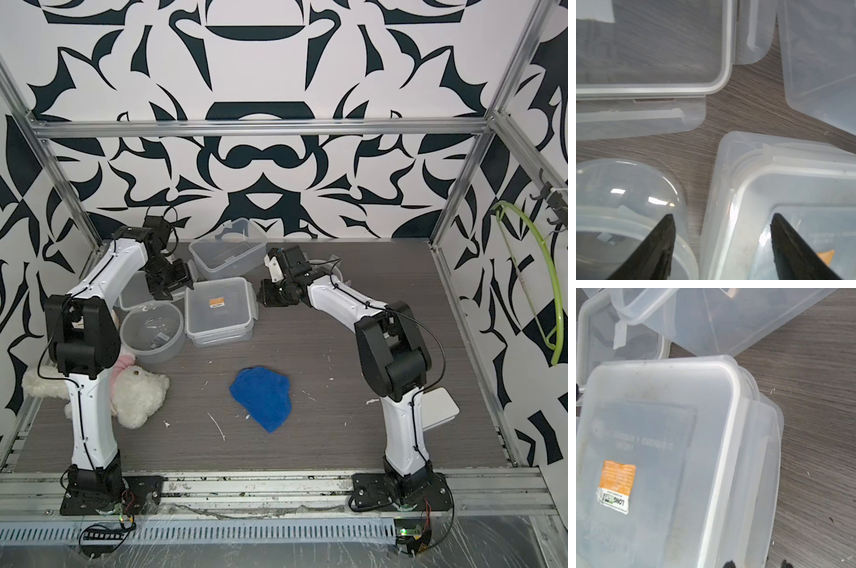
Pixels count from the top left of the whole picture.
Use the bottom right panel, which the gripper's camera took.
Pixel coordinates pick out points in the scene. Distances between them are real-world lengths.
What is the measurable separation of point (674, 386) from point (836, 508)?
5.56 inches

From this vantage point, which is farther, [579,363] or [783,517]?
[579,363]

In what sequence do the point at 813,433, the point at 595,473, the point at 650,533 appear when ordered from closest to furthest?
the point at 650,533
the point at 813,433
the point at 595,473

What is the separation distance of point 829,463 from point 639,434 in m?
0.14

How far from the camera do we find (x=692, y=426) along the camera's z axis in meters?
0.14

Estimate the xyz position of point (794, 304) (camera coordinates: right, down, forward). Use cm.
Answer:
(6.7, -9.7, 18.7)

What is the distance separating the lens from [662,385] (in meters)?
0.17

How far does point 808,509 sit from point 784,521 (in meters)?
0.02

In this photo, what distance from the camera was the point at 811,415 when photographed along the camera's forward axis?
0.18 metres

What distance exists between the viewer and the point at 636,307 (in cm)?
16.4

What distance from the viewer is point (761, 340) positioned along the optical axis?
22.3 cm

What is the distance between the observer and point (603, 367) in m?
0.22

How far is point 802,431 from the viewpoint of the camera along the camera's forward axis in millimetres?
181

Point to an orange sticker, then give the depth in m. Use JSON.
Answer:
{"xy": [618, 482], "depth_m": 0.182}

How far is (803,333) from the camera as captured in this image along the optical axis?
7.64 inches

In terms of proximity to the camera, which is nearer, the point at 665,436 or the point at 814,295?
the point at 665,436

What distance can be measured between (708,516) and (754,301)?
14.9 cm

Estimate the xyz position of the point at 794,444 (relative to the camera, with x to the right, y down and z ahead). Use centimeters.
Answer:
(6.8, 1.3, 18.4)
